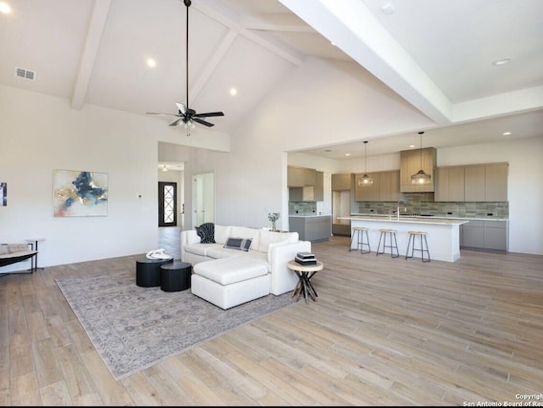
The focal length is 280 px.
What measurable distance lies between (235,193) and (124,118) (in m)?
3.49

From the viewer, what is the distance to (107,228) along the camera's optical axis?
626 cm

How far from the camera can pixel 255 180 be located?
309 inches

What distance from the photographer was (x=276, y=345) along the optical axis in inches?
102

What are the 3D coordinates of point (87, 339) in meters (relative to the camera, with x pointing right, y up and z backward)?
(-1.77, -1.30, -2.61)

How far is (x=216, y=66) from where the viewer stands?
6023mm

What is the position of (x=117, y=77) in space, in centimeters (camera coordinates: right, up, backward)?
(-312, 255, -554)

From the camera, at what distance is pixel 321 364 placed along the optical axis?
90.1 inches

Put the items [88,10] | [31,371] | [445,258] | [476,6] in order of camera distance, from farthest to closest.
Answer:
[445,258], [88,10], [476,6], [31,371]

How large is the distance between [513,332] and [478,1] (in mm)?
3177

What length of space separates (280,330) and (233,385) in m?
0.96

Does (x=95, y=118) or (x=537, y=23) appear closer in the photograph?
(x=537, y=23)

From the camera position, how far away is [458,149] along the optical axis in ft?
26.8

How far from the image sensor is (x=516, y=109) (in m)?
4.27

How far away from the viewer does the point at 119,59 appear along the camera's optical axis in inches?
205

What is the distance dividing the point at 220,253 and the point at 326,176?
645 cm

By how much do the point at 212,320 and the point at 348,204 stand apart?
850cm

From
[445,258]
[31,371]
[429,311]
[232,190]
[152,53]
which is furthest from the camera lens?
[232,190]

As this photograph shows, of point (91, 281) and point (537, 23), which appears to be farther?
point (91, 281)

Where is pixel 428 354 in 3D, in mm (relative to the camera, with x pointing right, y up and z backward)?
(1368, -1315, -2495)

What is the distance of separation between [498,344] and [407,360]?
3.45 ft

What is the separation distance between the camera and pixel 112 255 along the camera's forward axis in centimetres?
631

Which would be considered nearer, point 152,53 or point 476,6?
point 476,6
